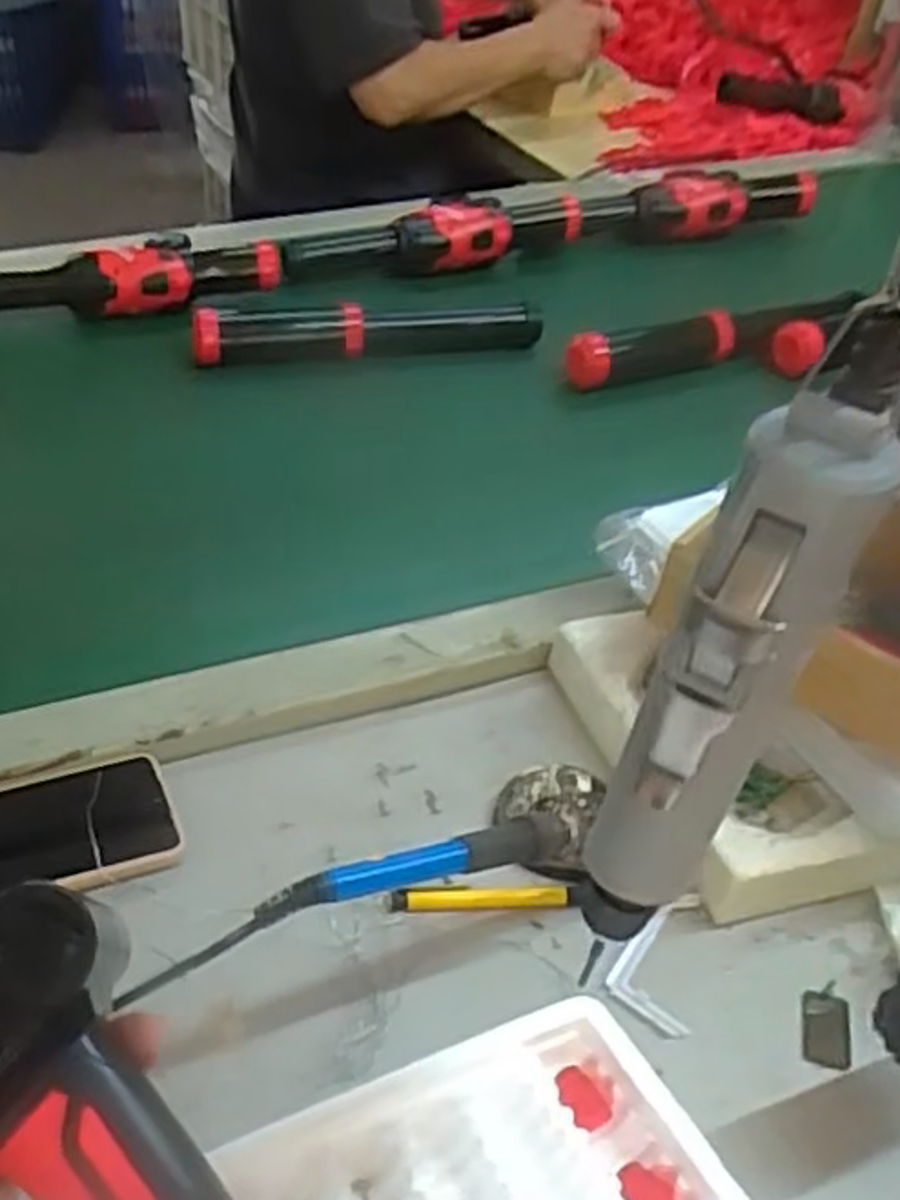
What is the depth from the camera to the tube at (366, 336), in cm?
93.6
